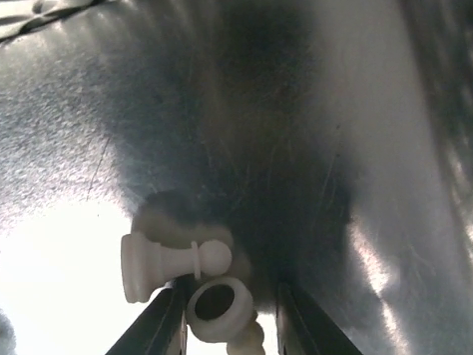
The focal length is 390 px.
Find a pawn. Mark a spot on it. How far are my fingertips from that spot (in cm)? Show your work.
Where the fingertips would meet: pixel (231, 307), depth ≈ 9.6 cm
Pawn: pixel (150, 264), depth ≈ 8.8 cm
Ahead = object depth - fingertip depth = 8.8 - 9.6 = -0.8 cm
Right of the fingertips ≈ -1.9 cm
Down from the fingertips ≈ -1.2 cm
Straight-line distance = sqrt(ahead^2 + right^2 + down^2) = sqrt((-0.8)^2 + (-1.9)^2 + (-1.2)^2) = 2.4 cm
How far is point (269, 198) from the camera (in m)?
0.090
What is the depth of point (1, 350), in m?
0.104
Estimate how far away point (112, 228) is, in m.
0.094
